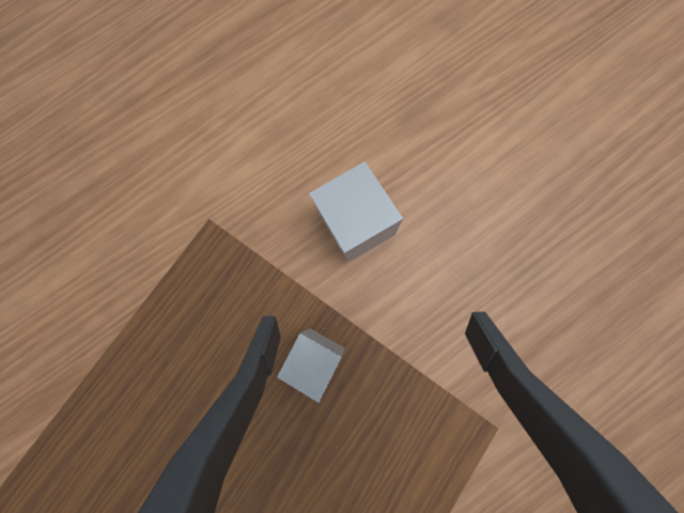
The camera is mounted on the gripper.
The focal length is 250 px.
1. Who's closer to the camera, the block at [357, 211] or the spot at pixel [270, 28]?
block at [357, 211]
2. Please tell me the depth of the cube at [311, 363] as seen from the camera. (in inches) Number only.
7.3
3. How far away does the spot at pixel [186, 265] sit from the point where this was shot in inches? Number only.
9.6
4. Could you estimate how far the spot at pixel [31, 94] is from the camera in inches? Number only.
11.8
5. Depth of the spot at pixel [206, 369] from the viewer in inches? Number only.
8.9
